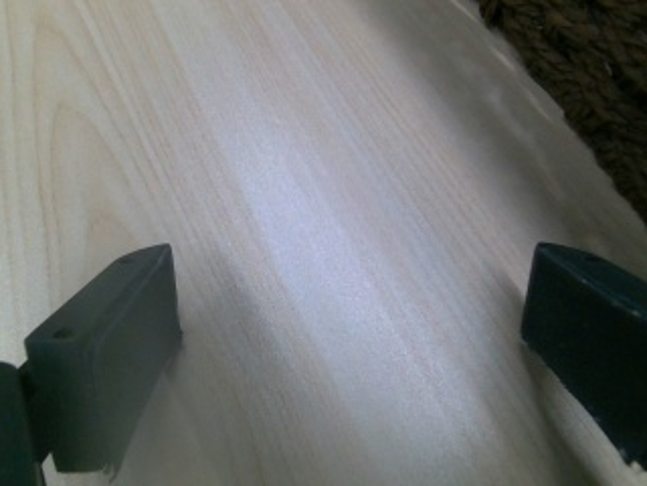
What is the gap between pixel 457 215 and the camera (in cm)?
11.4

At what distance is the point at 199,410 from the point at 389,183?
0.073 metres

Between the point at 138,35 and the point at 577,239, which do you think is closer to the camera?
the point at 577,239

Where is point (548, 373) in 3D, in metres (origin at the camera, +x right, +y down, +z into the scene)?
(0.047, 0.027, 0.094)

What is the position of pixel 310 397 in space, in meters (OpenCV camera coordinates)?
(-0.003, 0.034, 0.095)

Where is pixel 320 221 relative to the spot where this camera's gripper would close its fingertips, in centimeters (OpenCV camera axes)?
(-0.6, -1.2, 0.1)

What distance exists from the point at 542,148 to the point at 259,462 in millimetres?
108

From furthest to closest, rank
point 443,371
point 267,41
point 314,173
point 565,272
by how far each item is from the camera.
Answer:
point 267,41
point 314,173
point 443,371
point 565,272

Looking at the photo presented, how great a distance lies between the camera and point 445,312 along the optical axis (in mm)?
104

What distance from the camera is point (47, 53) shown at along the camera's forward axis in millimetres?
139

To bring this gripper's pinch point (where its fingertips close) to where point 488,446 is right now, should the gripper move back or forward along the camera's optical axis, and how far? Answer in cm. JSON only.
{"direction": "back", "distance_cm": 2.1}

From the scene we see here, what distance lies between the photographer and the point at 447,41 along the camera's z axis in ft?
0.465

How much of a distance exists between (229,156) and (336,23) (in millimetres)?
62

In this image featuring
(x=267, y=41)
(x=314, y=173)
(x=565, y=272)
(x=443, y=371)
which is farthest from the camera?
(x=267, y=41)

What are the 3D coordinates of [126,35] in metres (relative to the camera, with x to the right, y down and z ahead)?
(-0.066, -0.069, 0.143)

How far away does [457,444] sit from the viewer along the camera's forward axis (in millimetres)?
92

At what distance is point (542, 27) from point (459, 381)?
10.3 cm

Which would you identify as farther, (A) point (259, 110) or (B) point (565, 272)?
(A) point (259, 110)

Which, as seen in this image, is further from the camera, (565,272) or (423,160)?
(423,160)

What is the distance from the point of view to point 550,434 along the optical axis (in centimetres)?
9.3

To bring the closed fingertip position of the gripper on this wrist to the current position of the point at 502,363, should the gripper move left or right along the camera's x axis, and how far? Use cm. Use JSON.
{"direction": "right", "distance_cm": 3.4}

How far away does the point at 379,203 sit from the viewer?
0.381 ft

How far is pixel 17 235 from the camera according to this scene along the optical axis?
11.1 cm

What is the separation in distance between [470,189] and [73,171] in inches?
4.28

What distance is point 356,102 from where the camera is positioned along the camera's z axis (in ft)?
0.430

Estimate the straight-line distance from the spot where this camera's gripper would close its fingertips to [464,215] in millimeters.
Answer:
34

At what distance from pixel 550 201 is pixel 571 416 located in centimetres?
5.4
